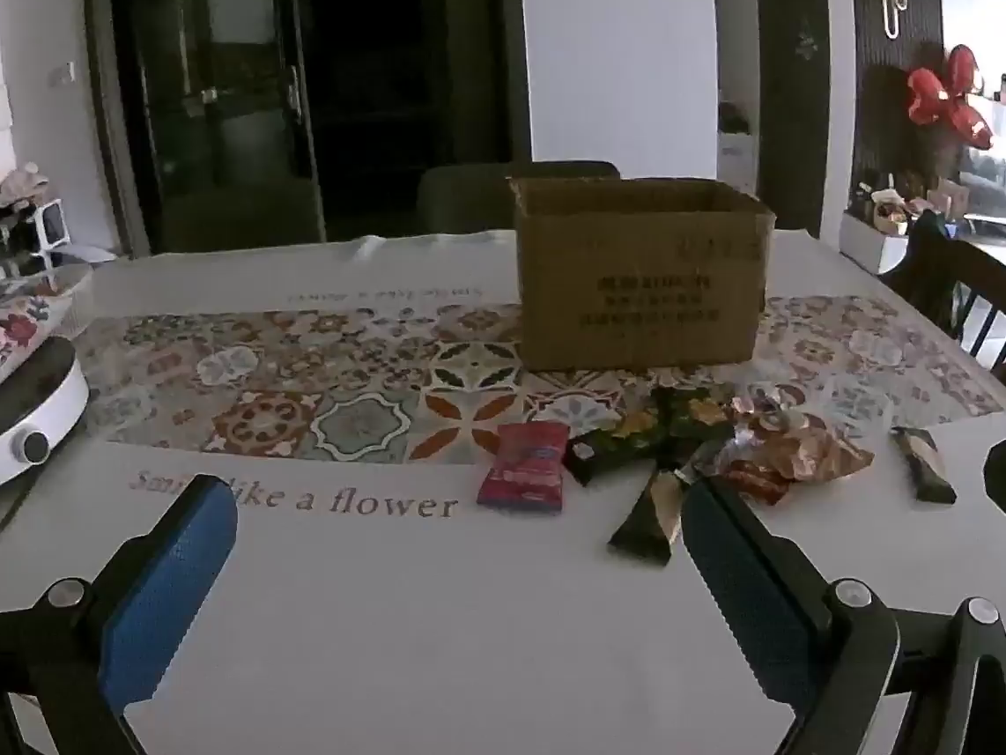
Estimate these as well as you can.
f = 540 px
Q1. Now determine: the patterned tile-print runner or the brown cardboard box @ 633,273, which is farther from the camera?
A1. The patterned tile-print runner

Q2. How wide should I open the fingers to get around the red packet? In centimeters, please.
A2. 4.8 centimeters

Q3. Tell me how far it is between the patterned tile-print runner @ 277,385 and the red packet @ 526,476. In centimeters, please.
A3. 28.0 centimeters

